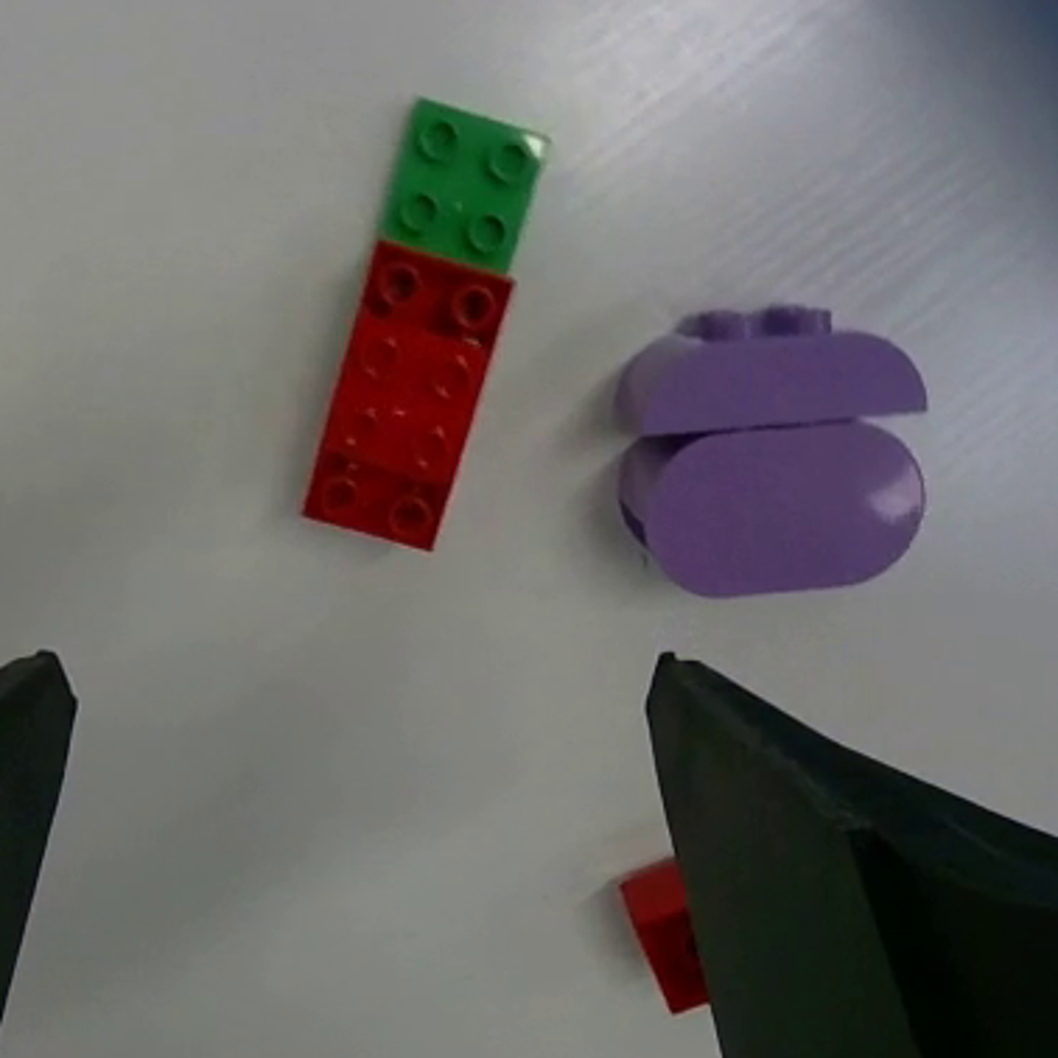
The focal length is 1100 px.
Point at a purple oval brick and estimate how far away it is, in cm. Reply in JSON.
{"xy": [790, 508], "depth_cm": 24.4}
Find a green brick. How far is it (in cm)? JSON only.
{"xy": [466, 172], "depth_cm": 24.6}
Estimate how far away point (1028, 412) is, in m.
0.270
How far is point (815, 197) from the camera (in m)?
0.256
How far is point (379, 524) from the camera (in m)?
0.249
